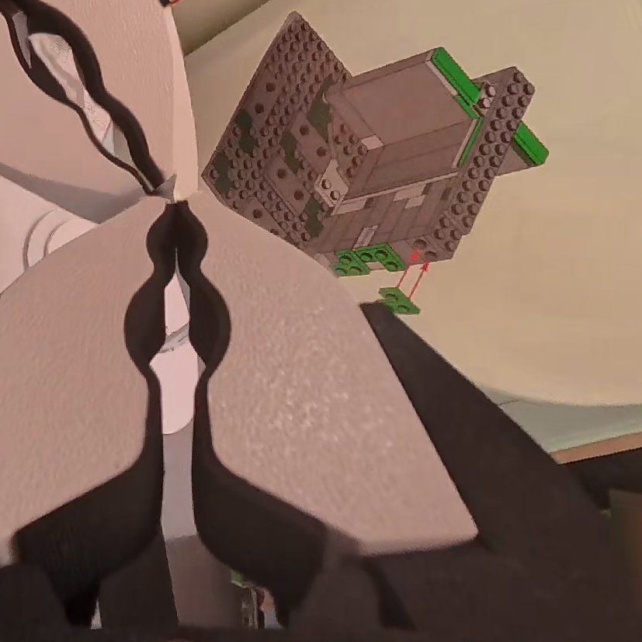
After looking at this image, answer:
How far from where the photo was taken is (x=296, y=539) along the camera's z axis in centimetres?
7.1

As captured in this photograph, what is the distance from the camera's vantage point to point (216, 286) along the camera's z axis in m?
0.098

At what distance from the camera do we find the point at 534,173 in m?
0.220

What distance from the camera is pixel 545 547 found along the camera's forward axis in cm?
7.3

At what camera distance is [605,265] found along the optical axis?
0.217 meters

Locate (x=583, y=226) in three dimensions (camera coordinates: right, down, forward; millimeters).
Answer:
(77, -32, 218)

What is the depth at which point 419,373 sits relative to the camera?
0.090 m

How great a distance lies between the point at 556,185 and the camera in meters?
0.219

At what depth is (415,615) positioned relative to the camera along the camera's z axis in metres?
0.065

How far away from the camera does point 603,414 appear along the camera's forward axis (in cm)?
22.3
